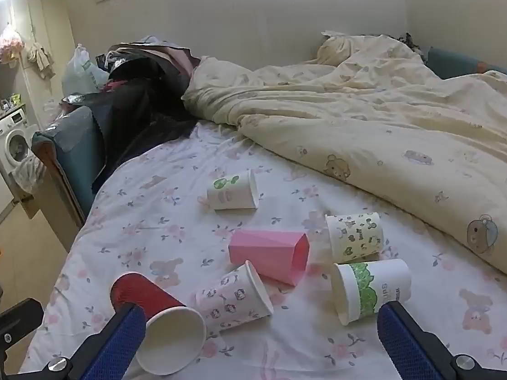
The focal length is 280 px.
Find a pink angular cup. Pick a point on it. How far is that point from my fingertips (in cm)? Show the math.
Where the fingertips would meet: pixel (264, 301), depth: about 12.9 cm
Pink angular cup: pixel (268, 254), depth: about 33.8 cm
Ahead = object depth - fingertip depth = 33.8 - 12.9 = 20.9 cm
Right of the fingertips: about 0.7 cm
Down from the fingertips: about 0.0 cm
Distance = sqrt(ahead^2 + right^2 + down^2) = sqrt(20.9^2 + 0.7^2 + 0.0^2) = 20.9 cm
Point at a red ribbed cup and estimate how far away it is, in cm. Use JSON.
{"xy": [155, 322], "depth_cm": 24.9}
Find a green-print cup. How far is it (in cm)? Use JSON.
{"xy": [355, 235], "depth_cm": 32.9}
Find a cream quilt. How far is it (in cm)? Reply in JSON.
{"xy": [455, 140], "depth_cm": 46.7}
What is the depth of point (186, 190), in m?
0.55
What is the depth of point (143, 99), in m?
0.86
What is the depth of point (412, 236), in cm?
36.8
